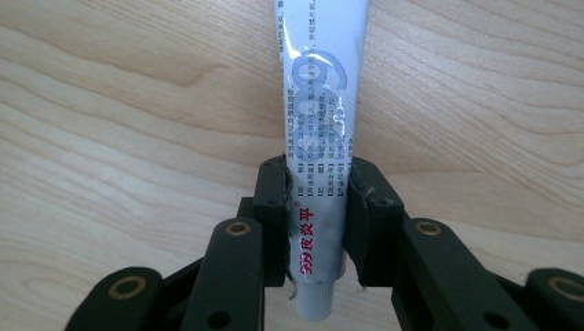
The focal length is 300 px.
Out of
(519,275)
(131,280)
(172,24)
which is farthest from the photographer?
(519,275)

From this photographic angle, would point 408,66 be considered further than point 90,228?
No

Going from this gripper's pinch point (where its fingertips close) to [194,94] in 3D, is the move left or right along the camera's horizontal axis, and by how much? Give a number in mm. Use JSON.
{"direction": "left", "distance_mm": 46}

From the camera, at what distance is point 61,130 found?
0.122 m

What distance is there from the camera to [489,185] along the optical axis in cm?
12.2

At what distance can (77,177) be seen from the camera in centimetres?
12.7

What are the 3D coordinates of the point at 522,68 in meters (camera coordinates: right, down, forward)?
(0.086, -0.036, 0.110)

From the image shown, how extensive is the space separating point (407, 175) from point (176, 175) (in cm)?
9.5

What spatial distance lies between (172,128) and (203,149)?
0.014 metres

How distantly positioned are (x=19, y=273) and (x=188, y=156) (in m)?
0.103

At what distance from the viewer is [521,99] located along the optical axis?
0.113m

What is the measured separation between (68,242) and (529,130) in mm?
201

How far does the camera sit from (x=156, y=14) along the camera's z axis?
0.109 meters

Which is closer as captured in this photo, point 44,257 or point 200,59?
point 200,59

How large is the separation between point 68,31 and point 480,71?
15.5 cm

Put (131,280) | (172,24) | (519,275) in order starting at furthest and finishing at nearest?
(519,275)
(172,24)
(131,280)

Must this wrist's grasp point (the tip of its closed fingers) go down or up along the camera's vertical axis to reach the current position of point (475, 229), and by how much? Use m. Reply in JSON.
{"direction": "down", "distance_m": 0.021}

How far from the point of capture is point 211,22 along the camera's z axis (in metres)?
0.110

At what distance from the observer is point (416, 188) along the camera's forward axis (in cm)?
12.3

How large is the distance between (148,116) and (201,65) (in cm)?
3.0

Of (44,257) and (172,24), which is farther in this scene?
(44,257)

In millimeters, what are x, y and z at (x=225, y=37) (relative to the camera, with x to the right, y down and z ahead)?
(-25, -47, 111)

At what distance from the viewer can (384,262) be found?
0.078 metres

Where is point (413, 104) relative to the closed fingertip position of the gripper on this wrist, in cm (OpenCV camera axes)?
(3.8, -3.0, 0.3)

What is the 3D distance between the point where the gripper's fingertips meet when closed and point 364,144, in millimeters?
26

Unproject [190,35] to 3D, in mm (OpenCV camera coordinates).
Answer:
(-37, -48, 111)

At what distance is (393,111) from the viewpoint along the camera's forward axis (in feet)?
0.380
